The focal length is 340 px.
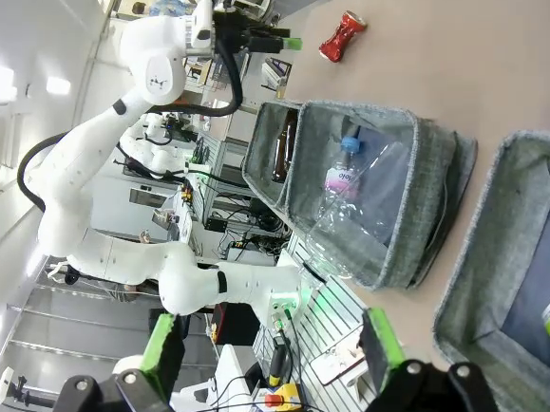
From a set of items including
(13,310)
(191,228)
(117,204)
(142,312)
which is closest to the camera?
(191,228)

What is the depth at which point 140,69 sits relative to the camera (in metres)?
0.565

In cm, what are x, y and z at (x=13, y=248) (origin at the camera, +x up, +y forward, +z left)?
(-43.4, 294.2, 283.2)

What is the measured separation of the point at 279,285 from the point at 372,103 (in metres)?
0.557

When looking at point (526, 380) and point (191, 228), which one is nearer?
point (526, 380)

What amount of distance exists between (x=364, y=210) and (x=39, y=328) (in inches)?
155.06

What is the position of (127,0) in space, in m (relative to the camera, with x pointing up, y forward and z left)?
(3.147, 4.216, 2.195)

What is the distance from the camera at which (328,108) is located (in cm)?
55.1

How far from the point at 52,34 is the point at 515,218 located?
409.2 cm

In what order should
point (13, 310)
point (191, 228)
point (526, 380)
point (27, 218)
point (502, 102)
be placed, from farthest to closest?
1. point (27, 218)
2. point (13, 310)
3. point (191, 228)
4. point (502, 102)
5. point (526, 380)

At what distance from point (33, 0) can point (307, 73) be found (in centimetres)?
300.7

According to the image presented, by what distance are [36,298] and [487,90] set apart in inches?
176.93

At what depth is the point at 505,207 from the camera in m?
0.291

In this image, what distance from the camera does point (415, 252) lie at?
38.6cm

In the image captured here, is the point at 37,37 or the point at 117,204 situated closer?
the point at 37,37

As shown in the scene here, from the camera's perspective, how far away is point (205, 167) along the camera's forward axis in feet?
7.727

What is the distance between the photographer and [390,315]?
1.508 feet

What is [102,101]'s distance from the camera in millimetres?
4752

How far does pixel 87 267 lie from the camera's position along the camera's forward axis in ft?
2.114

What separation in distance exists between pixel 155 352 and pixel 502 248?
344mm

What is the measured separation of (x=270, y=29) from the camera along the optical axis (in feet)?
1.951

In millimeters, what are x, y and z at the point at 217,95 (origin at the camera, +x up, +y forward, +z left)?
(771, 2280, 398)

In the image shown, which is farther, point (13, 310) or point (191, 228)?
point (13, 310)
